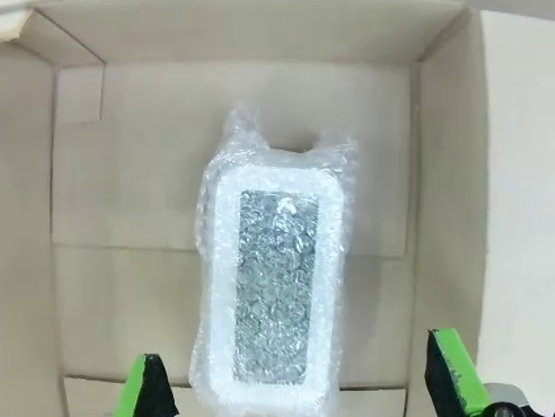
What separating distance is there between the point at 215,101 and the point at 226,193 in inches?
3.11

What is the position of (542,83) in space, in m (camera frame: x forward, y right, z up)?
(0.189, 0.121, 0.058)

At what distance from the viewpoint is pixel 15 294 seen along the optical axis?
25.1 centimetres

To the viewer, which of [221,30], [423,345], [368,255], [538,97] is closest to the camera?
[538,97]

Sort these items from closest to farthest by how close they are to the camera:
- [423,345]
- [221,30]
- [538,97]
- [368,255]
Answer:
[538,97]
[221,30]
[423,345]
[368,255]

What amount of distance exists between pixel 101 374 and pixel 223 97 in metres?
0.209

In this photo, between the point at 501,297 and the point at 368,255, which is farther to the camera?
the point at 368,255

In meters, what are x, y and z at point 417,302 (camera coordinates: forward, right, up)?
(0.290, 0.090, -0.059)

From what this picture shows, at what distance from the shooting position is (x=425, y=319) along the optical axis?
0.894 feet

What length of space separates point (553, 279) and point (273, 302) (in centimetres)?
14.4

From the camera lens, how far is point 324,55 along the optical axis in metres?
0.279

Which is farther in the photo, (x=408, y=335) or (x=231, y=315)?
(x=408, y=335)

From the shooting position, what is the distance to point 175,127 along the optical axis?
0.974ft

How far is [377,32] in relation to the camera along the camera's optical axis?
0.235 meters

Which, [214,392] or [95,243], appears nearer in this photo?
[214,392]

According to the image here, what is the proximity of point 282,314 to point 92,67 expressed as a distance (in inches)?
8.02

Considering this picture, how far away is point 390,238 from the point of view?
0.296m

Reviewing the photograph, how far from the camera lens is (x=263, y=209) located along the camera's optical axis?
9.73 inches

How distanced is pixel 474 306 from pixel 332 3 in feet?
0.505

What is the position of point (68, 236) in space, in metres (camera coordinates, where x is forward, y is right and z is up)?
(0.302, -0.142, -0.019)

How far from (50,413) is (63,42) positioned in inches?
9.71

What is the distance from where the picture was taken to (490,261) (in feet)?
0.638

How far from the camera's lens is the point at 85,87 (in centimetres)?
29.7
